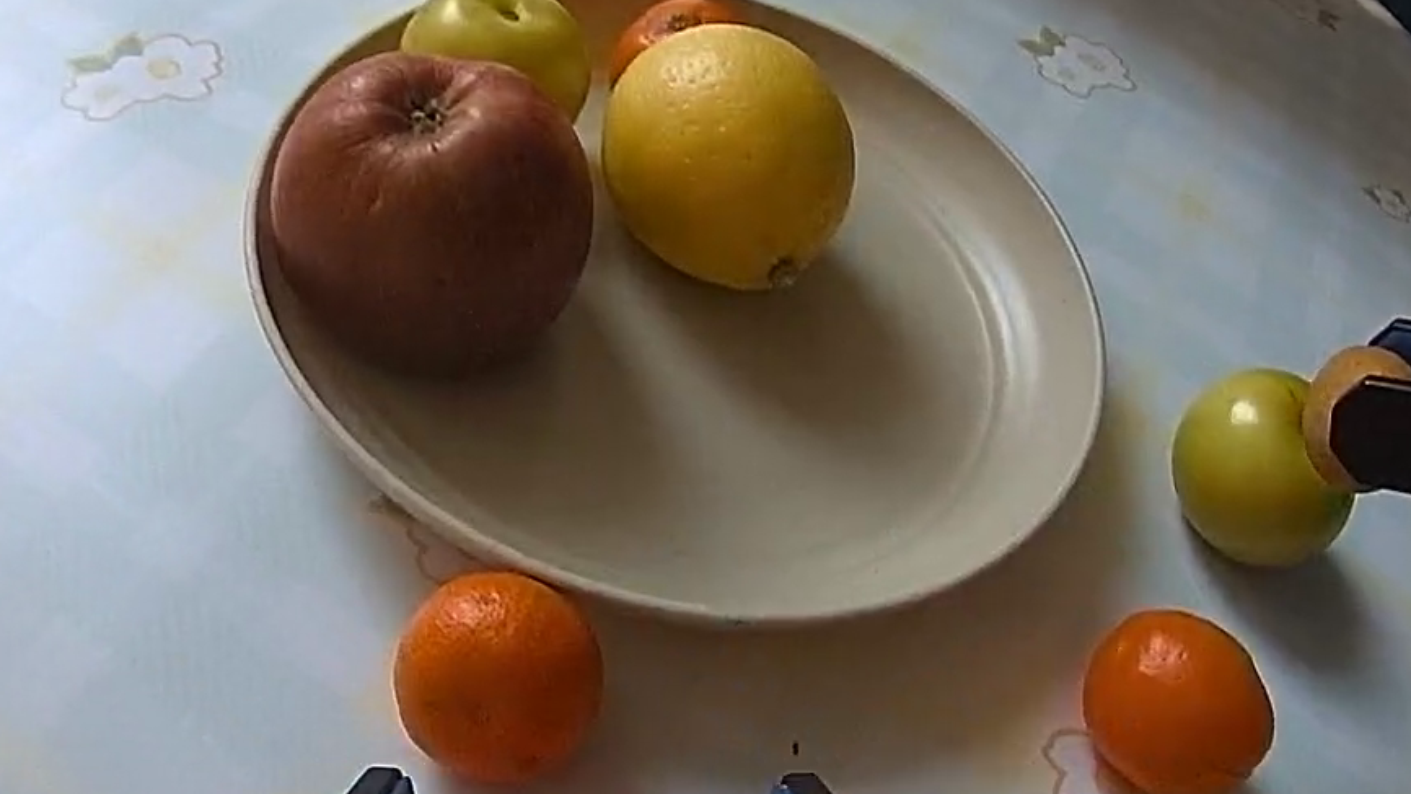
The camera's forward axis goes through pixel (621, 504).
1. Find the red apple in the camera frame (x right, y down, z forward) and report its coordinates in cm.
(-3.1, -5.3, 21.6)
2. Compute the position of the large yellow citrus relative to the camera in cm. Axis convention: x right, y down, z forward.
(2.6, -7.2, 24.3)
